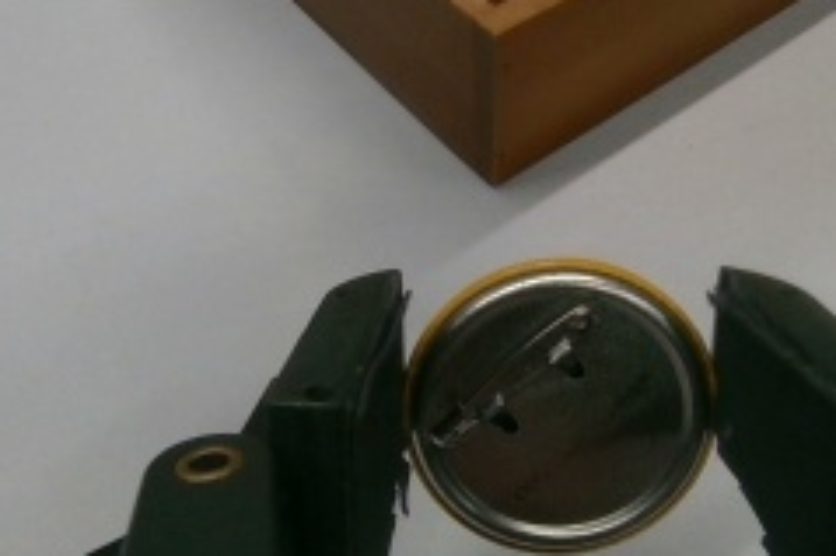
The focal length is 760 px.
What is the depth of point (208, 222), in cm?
19.8
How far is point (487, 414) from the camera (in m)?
0.096
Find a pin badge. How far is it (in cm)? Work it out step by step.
Pixel: (557, 400)
Edges: (561, 260), (561, 550)
Apparent size = 550 − 260 = 290 px
Physical size ≈ 3.7 cm
Depth = focal length × physical size ÷ apparent size = 760 × 3.7 ÷ 290 = 9.7 cm
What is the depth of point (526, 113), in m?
0.189
